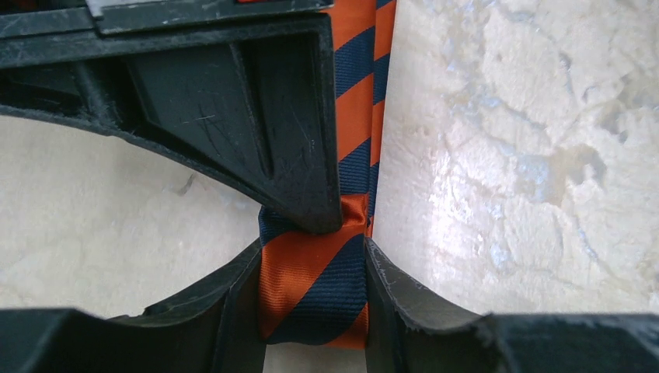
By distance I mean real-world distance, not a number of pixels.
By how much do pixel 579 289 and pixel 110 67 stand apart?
20.1 centimetres

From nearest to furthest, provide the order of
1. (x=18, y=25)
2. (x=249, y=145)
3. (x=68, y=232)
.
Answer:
(x=18, y=25)
(x=249, y=145)
(x=68, y=232)

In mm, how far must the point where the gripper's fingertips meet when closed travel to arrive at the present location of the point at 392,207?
40

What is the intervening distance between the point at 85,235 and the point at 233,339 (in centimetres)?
11.8

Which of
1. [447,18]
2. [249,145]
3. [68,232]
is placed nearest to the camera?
[249,145]

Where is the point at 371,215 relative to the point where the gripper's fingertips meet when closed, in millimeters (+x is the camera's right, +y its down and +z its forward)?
(25, -12, 6)

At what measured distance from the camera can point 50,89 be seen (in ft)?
0.276

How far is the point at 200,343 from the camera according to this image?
0.057 m

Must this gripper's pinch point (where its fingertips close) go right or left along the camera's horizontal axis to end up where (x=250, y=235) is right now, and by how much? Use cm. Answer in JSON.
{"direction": "left", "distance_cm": 3.1}

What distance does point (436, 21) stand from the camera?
0.593 feet

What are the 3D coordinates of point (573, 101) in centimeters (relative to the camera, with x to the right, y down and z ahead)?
(12.6, -4.5, 17.5)

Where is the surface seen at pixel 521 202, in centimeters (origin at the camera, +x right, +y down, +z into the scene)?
(9.2, 0.7, 16.3)

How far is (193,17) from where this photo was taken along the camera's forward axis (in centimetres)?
6.8

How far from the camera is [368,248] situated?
0.125m

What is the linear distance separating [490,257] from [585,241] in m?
0.048

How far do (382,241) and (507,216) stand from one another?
0.203 ft

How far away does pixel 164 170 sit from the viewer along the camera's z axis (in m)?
0.158

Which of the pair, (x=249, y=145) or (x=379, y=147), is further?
(x=379, y=147)

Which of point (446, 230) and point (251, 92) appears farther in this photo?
point (446, 230)

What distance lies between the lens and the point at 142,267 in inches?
5.89

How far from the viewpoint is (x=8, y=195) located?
0.153 meters

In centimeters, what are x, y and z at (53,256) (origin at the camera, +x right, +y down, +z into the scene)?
(-12.6, 3.1, 14.9)

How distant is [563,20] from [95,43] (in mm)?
220

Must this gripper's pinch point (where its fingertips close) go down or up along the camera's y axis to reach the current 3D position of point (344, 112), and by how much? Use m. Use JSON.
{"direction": "up", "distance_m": 0.059}

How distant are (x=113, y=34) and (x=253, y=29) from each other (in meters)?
0.029

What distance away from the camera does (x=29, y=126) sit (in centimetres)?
16.0
